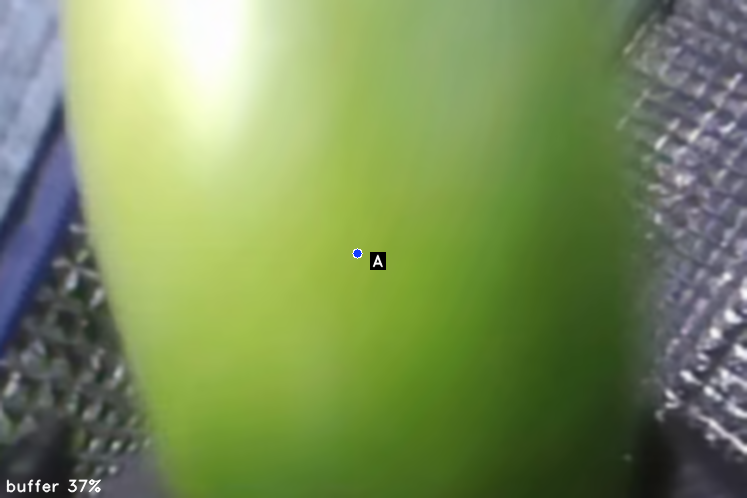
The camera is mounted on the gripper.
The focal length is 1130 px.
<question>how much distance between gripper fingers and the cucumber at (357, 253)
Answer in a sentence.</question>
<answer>I'd put it at 45 mm.</answer>
